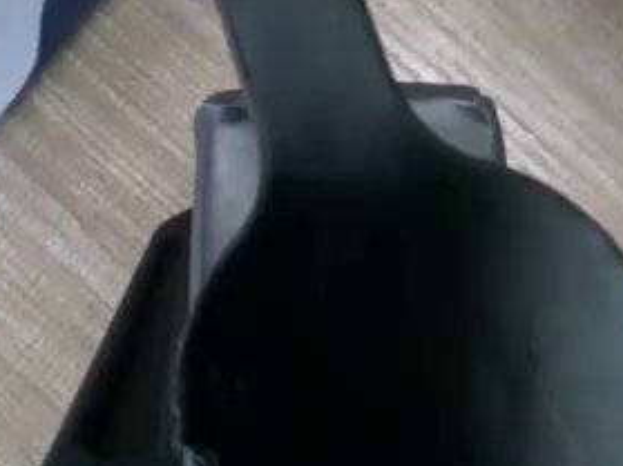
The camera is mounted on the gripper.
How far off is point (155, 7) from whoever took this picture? 19.2 cm
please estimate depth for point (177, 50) 19.3 cm
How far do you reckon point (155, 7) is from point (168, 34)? 0.8 cm
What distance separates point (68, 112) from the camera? 19.1 cm
